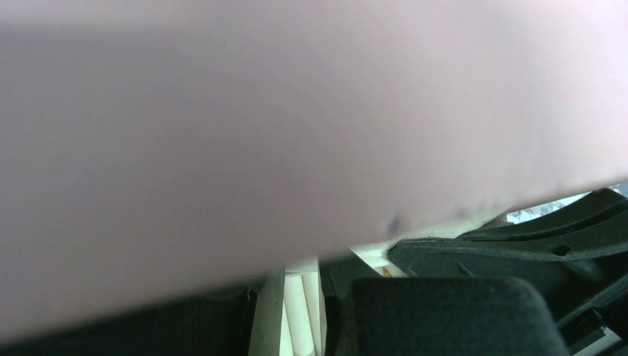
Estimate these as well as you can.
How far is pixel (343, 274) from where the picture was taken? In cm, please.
8.0cm

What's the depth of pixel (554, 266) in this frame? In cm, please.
15.0cm

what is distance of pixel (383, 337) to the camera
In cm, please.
3.1cm

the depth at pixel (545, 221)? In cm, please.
16.7cm

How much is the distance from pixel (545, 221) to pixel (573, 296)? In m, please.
0.038m

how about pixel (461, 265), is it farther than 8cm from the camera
yes

